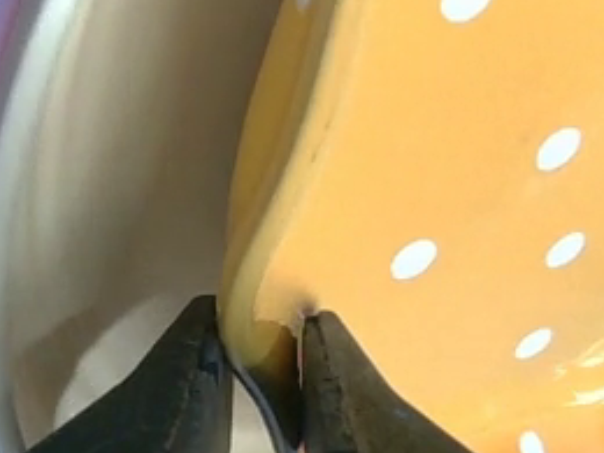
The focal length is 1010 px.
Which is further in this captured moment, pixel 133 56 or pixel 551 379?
pixel 551 379

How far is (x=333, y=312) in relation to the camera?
0.149m

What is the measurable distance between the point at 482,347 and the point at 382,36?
7.8 cm

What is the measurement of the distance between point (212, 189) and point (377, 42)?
1.27 inches

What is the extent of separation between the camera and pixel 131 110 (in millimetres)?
123

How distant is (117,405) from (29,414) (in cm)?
3.2

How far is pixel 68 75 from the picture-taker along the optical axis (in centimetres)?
11.0

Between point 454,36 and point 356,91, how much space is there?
0.015m

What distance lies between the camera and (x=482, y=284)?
0.171 m

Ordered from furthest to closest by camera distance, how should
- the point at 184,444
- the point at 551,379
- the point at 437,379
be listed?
1. the point at 551,379
2. the point at 437,379
3. the point at 184,444

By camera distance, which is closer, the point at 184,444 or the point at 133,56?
the point at 184,444

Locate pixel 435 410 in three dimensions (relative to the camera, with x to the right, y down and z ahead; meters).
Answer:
(0.025, 0.035, 0.192)

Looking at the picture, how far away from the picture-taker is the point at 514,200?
6.32 inches

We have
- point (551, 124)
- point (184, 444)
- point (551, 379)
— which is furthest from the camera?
point (551, 379)

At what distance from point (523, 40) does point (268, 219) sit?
4.8 cm

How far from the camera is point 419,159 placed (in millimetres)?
143

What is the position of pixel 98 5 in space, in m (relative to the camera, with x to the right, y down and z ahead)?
(-0.022, -0.024, 0.109)

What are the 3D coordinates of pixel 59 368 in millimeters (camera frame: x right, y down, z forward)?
(-32, 19, 134)

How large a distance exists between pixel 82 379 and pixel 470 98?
67 millimetres

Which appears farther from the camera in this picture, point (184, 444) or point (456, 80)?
point (456, 80)

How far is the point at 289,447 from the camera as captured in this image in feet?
0.468

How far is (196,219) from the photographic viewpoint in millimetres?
144

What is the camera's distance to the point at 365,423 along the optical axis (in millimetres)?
98
